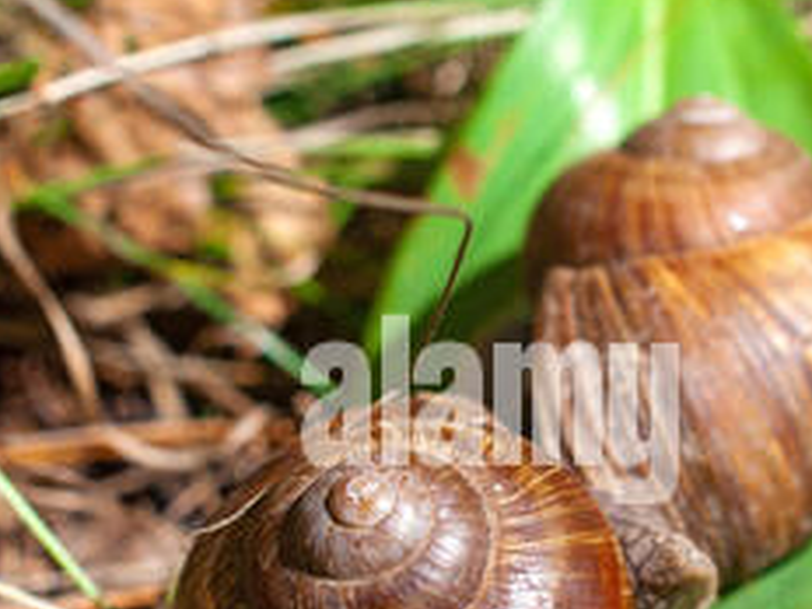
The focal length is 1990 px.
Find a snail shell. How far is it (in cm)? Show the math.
Pixel: (736, 330)
Opposite edges: (666, 113), (799, 540)
Size in pixels = √((799 − 666)² + (540 − 113)²) = 447 px
Physical size ≈ 4.0 cm
Depth = focal length × physical size / size in pixels = 1990 × 4.0 / 447 = 17.8 cm
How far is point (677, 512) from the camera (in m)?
0.176
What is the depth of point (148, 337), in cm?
22.9
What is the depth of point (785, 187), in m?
0.182
